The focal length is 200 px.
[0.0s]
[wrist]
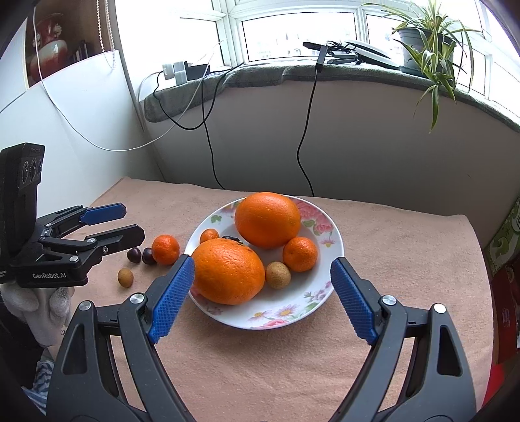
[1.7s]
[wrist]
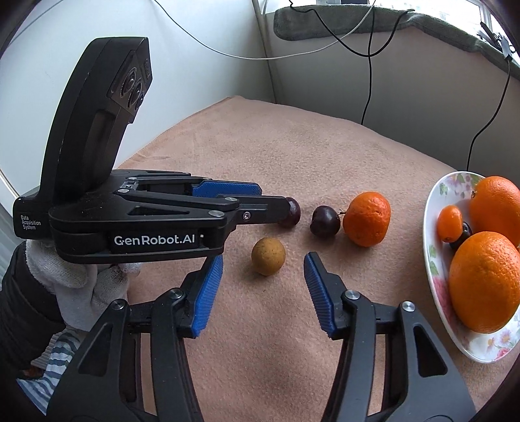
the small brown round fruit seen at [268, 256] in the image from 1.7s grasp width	25 millimetres
